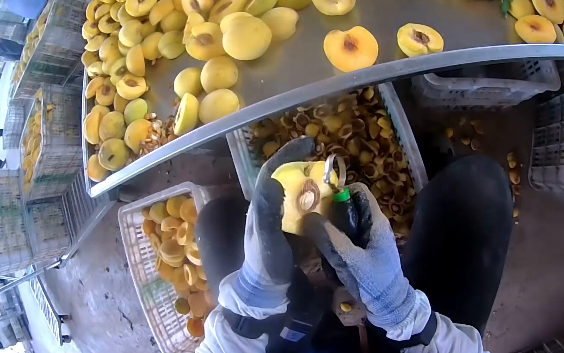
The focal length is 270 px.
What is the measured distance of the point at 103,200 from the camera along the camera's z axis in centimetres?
95.0

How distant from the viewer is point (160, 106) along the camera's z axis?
488 millimetres

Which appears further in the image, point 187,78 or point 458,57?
point 187,78

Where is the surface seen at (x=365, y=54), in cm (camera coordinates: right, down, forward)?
(10.9, -16.7, 32.0)

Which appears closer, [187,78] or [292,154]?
[292,154]

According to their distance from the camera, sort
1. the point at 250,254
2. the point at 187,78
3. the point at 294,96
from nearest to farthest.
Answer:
the point at 250,254, the point at 294,96, the point at 187,78

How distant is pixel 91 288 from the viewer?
1.314 m

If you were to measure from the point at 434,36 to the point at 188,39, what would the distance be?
38.7cm

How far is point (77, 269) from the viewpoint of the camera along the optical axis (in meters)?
1.379

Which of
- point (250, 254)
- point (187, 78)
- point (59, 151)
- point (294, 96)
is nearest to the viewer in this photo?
point (250, 254)

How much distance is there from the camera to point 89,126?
468 mm

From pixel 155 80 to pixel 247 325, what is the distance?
0.507 m

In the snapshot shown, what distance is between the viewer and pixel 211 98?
0.392m

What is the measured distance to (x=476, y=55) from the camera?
244mm

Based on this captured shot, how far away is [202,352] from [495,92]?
29.95 inches

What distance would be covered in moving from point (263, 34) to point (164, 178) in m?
0.806

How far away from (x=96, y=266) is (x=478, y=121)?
197.9cm

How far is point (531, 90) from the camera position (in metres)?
0.362

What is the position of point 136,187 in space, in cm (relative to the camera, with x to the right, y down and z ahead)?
(-63.0, 3.2, 102.9)

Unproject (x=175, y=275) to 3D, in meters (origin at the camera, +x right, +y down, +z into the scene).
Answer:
(-0.326, 0.289, 0.718)

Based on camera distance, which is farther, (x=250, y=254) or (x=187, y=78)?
(x=187, y=78)

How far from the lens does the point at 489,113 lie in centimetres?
59.6

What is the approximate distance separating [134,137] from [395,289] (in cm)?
49.5
